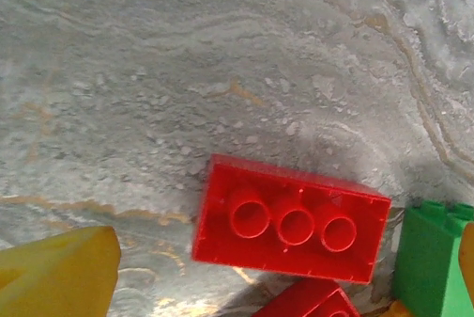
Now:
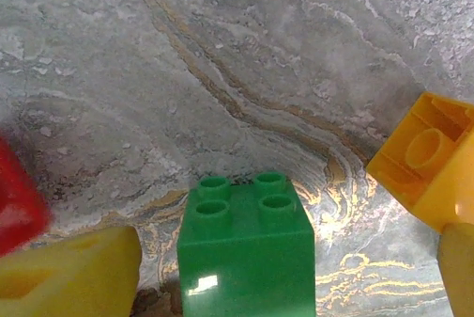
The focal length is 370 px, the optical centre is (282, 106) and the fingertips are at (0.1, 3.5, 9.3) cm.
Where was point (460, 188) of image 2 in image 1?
out of view
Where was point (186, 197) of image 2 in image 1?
[402, 212]
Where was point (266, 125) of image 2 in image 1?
[458, 170]
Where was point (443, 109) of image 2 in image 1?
out of view
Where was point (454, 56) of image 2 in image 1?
out of view
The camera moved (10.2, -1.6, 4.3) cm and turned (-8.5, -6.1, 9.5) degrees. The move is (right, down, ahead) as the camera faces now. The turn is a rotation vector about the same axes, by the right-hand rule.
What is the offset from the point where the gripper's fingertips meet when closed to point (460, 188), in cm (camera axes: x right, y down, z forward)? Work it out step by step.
Match in image 1: out of view, so can't triangulate
Depth ≈ 9.0 cm
Right of the camera = (x - centre x) × depth / focal length = (460 - 282) × 9.0 / 370 = 4.3 cm
Down from the camera = (y - centre y) × depth / focal length = (188 - 106) × 9.0 / 370 = 2.0 cm
Offset = (right, down, depth) - fingertips = (4.3, 2.0, 9.0) - (0.1, 3.5, 9.3) = (4.2, -1.5, -0.3) cm
Between the fingers? maybe
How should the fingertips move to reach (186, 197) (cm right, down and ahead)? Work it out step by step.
Match in image 1: (402, 212)
Lens distortion: small
Without the rotation = (402, 212) rotated by (8.5, 6.1, -9.5) degrees = (455, 133)
Disparity in x = 455 - 186 = 269 px
Pixels from centre = 455 - 282 = 173 px
Depth = (focal length × move right - pixels from centre × move ahead) / disparity = (370 × 10.2 - 173 × 4.3) / 269 = (3774 - 743.9) / 269 = 3030.1 / 269 = 11.3 cm
Right of the camera = (x - centre x) × depth / focal length = (186 - 282) × 11.3 / 370 = -2.9 cm
Down from the camera = (y - centre y) × depth / focal length = (197 - 106) × 11.3 / 370 = 2.8 cm
Offset = (right, down, depth) - fingertips = (-2.9, 2.8, 11.3) - (0.1, 3.5, 9.3) = (-3.0, -0.7, 2.0) cm
Between the fingers? no
